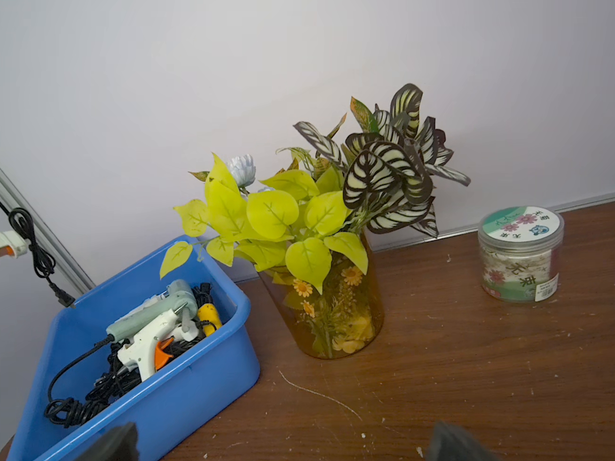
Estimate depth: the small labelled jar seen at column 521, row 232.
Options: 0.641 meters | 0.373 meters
0.373 meters
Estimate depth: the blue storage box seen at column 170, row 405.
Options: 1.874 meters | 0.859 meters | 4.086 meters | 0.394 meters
0.394 meters
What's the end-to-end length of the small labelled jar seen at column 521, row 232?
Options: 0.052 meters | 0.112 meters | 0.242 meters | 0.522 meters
0.112 meters
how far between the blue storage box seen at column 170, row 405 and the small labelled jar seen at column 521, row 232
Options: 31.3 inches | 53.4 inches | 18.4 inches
18.4 inches
